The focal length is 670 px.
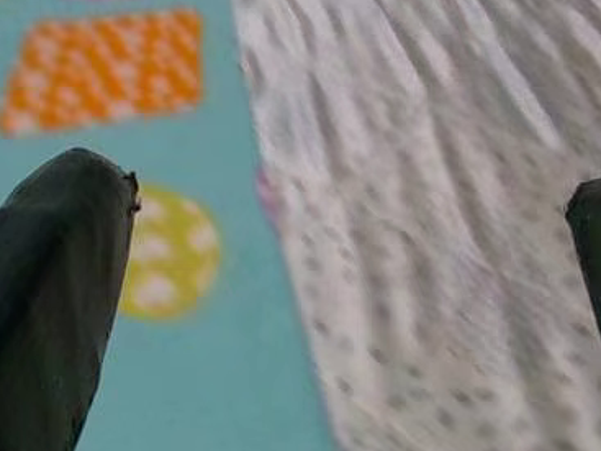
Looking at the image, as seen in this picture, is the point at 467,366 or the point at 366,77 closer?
the point at 467,366

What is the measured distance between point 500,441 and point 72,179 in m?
0.25

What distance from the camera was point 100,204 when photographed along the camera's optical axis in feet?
0.28

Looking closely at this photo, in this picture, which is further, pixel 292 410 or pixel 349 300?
pixel 349 300

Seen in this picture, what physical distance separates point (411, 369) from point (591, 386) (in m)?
0.08

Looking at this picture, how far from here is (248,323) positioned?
1.067 ft

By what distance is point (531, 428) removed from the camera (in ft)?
0.96

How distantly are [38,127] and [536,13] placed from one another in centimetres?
39.1

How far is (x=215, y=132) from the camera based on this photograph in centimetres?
42.8

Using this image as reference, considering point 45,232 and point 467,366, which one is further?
point 467,366

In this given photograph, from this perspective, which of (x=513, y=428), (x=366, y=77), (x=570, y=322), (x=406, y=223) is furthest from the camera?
(x=366, y=77)

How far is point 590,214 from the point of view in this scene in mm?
97

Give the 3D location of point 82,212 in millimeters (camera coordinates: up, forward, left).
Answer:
(2, 80, 26)

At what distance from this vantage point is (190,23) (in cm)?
52.6

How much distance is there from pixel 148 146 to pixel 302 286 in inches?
5.75

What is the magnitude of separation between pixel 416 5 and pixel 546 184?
0.22 meters

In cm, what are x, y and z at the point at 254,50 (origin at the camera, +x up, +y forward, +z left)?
(13.3, 50.0, 3.5)

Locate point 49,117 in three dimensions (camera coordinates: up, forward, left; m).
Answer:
(0.072, 0.442, 0.167)

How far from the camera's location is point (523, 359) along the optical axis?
12.36 inches

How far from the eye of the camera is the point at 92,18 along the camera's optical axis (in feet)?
1.74

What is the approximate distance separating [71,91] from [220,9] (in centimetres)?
14.9

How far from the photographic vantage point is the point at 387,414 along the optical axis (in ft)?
0.98

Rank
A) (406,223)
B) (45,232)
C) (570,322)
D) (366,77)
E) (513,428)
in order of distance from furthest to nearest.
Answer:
(366,77) > (406,223) > (570,322) > (513,428) > (45,232)
